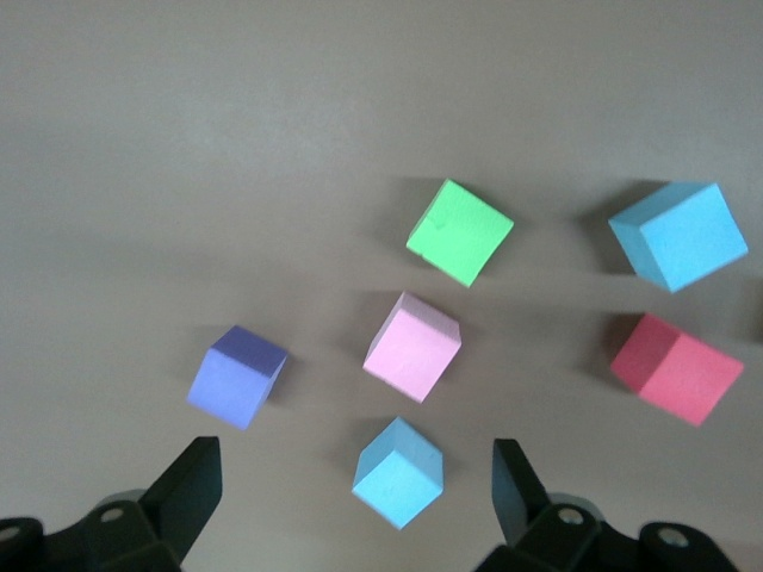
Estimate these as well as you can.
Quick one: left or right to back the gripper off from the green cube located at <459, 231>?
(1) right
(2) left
(2) left

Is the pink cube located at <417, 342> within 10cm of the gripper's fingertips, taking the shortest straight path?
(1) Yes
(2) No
(2) No

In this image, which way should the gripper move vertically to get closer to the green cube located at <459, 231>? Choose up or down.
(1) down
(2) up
(2) up

